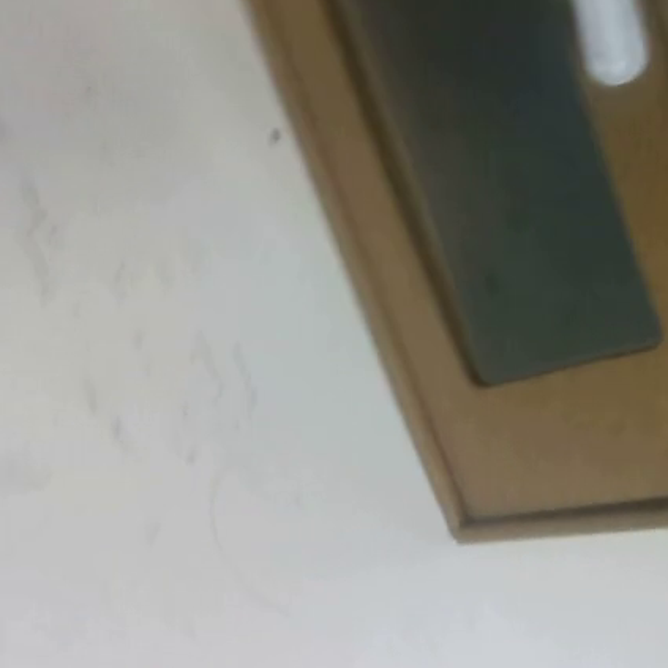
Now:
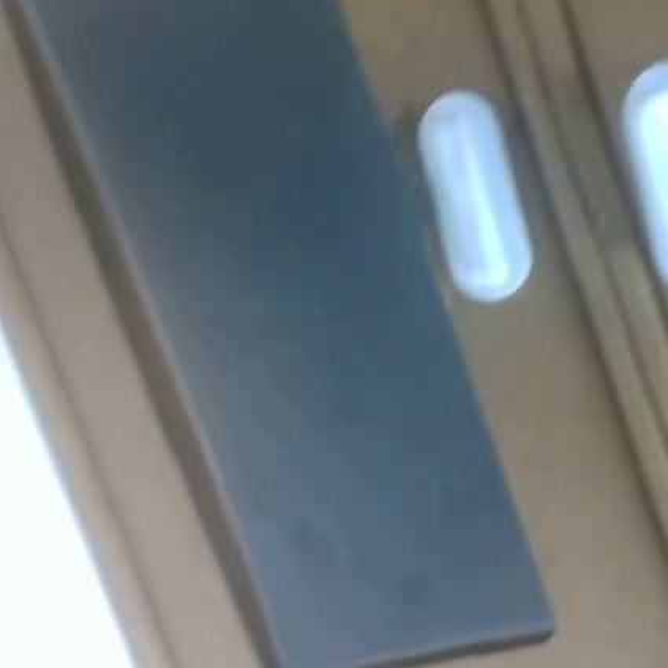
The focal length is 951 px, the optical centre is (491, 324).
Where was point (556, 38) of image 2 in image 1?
out of view
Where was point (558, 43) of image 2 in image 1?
out of view
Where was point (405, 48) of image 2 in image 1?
out of view
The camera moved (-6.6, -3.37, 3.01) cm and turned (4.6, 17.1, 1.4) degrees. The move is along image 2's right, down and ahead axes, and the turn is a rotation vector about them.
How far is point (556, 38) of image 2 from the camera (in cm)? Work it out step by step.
Match in image 1: out of view, so can't triangulate
Estimated depth ≈ 18.0 cm
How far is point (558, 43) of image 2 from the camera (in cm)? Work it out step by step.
Match in image 1: out of view, so can't triangulate
Estimated depth ≈ 18.0 cm
